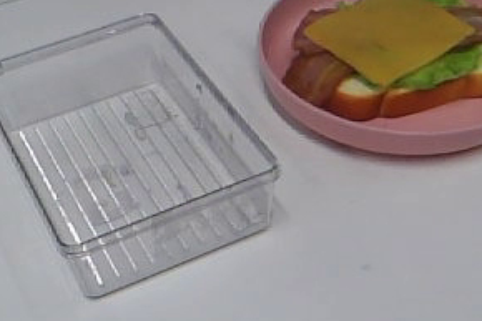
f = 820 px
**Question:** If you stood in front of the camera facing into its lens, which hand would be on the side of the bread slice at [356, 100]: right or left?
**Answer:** Left.

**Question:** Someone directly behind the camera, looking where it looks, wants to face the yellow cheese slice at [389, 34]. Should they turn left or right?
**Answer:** Right.

